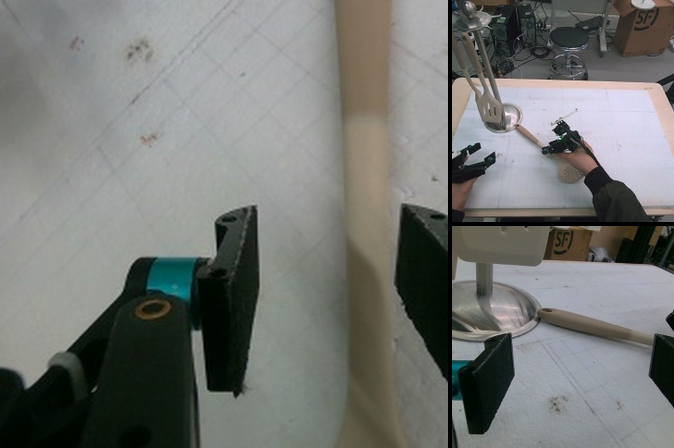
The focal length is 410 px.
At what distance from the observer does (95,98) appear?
9.01 inches

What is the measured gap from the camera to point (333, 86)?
157 mm

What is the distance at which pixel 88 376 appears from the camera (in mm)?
69

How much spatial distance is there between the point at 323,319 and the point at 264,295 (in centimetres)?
2.4

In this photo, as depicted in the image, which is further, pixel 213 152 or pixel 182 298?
pixel 213 152

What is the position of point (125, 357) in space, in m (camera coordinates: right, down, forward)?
(-0.013, 0.019, 0.060)

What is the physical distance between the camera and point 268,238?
0.154 metres

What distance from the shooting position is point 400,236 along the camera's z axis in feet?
0.330

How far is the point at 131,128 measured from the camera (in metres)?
0.209

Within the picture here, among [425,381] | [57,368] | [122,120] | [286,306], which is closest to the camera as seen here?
[57,368]

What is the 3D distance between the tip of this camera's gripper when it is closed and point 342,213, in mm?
37

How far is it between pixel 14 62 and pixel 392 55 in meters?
0.238

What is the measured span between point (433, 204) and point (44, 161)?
0.657 ft

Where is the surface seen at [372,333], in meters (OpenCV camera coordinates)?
(0.048, 0.035, 0.126)

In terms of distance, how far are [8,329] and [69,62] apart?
0.490 feet

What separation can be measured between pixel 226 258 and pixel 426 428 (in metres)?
0.085

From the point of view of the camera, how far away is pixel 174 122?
195 mm

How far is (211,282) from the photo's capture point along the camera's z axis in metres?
0.072

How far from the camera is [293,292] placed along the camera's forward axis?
14.3 cm

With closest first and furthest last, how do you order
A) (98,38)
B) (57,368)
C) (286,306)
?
(57,368) < (286,306) < (98,38)

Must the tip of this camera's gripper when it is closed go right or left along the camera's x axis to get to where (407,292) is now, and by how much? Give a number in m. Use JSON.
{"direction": "right", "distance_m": 0.019}

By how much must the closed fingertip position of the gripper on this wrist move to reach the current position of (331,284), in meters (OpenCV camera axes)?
(0.011, 0.015, 0.027)

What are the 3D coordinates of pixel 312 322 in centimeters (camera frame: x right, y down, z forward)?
(3.1, 3.4, 13.7)

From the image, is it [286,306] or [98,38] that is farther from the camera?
[98,38]

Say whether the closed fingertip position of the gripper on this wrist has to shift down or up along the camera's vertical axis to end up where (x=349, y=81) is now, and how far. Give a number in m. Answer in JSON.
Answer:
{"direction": "up", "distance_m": 0.062}

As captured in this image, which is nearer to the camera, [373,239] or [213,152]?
[373,239]
